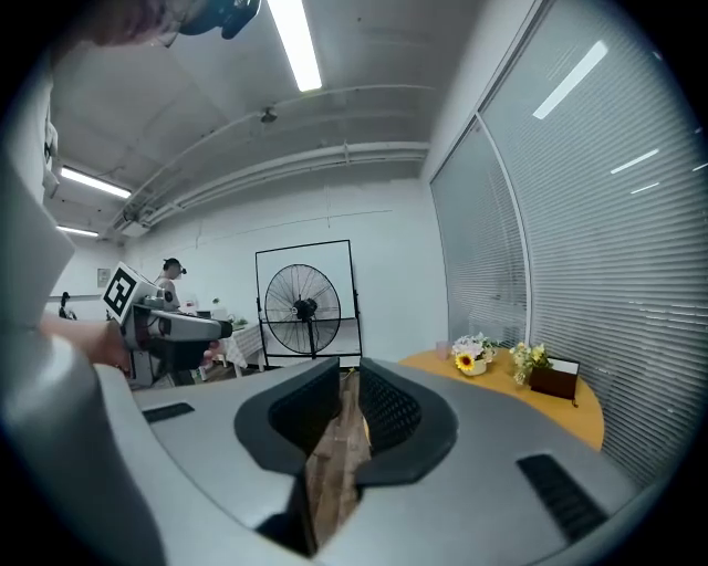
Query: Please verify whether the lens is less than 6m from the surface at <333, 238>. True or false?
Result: True
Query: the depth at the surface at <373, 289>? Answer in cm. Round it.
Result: 221cm
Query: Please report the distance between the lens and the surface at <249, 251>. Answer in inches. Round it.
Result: 94in
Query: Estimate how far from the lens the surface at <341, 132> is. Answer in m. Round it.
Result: 2.07m
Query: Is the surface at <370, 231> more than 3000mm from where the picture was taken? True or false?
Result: False
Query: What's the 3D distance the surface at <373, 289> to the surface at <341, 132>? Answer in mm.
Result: 2419mm
